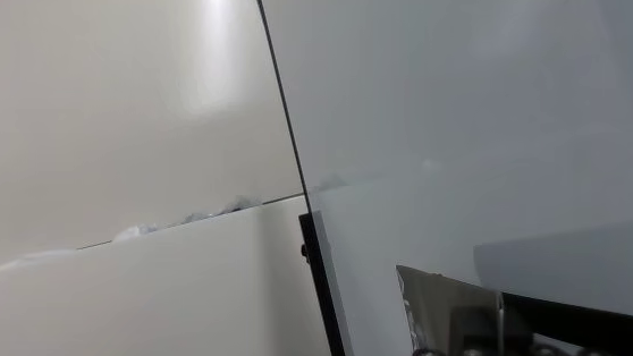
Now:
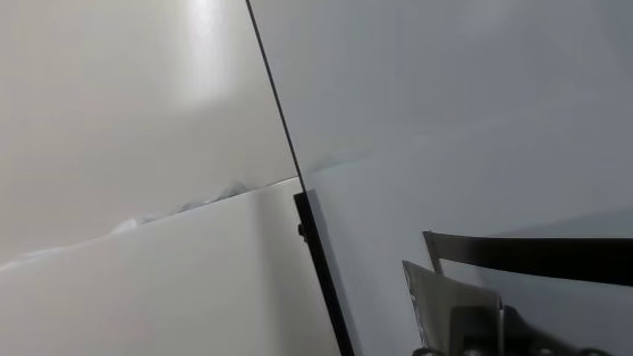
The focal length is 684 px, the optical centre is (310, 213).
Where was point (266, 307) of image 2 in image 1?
[263, 323]
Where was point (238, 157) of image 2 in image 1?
[244, 170]
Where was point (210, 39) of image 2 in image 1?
[223, 50]
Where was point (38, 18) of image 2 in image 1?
[52, 20]
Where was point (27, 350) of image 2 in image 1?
[22, 353]
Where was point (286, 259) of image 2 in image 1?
[286, 276]
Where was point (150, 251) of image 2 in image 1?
[150, 260]
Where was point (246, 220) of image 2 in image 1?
[249, 235]
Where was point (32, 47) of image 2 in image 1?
[45, 48]
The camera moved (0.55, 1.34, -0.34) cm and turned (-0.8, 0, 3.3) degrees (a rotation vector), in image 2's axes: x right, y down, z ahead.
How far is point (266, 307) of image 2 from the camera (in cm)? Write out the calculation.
Same point in image 1: (263, 323)
Lens distortion: small
Without the rotation = (263, 323) rotated by (0.8, 0, -3.3) degrees = (269, 316)
Disparity in y = 316 − 307 = 9 px, too small to triangulate
Estimated depth ≈ 106.2 cm
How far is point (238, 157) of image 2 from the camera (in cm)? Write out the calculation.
Same point in image 1: (244, 170)
Lens distortion: small
Without the rotation = (244, 170) rotated by (0.8, 0, -3.3) degrees = (241, 164)
Disparity in y = 164 − 157 = 7 px, too small to triangulate
Estimated depth ≈ 122.4 cm
